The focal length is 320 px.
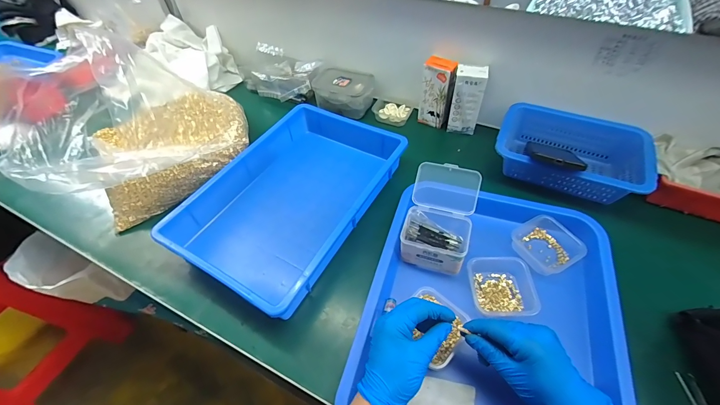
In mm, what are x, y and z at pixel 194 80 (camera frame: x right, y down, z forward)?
(-391, -289, 765)

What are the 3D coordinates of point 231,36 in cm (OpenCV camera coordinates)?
(-33.2, -43.0, 83.8)

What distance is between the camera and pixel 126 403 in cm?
111.3

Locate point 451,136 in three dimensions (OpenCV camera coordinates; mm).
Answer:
(194, -141, 687)

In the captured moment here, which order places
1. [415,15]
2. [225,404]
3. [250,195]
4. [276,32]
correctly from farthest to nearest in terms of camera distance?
[225,404] > [276,32] > [415,15] > [250,195]

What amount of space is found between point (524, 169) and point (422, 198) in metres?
0.187

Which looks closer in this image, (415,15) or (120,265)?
(120,265)

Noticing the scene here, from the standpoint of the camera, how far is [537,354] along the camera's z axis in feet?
0.994

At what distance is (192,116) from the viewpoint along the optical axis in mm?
650

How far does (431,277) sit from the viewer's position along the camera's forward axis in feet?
1.571

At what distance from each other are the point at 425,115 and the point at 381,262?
363mm

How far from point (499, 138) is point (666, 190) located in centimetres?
26.1

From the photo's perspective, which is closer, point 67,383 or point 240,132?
point 240,132

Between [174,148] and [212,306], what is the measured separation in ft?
0.858

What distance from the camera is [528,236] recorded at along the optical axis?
0.502 meters

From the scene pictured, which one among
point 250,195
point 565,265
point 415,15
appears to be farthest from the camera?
point 415,15

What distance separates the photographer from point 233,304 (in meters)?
0.457

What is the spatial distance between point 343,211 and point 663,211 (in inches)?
20.70

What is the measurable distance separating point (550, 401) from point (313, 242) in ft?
1.148

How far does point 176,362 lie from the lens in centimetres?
116.6

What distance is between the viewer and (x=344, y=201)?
0.546 m

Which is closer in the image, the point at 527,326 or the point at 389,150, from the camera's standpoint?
the point at 527,326

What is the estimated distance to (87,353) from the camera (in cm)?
117.1
